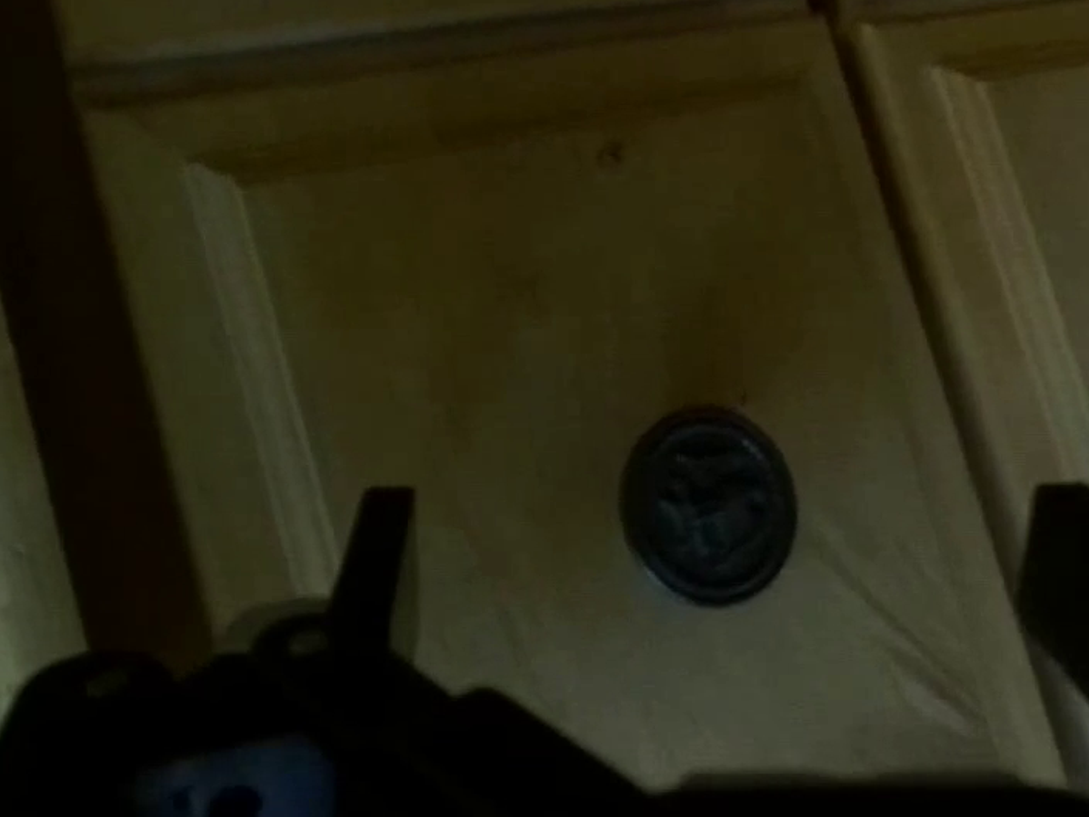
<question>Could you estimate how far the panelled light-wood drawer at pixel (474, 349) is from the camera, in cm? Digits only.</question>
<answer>18</answer>
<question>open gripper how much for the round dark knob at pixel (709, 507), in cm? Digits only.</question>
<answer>3</answer>
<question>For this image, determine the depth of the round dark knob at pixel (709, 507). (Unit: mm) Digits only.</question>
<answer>173</answer>
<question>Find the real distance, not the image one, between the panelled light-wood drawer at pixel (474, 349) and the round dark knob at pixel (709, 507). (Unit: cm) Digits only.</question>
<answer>4</answer>
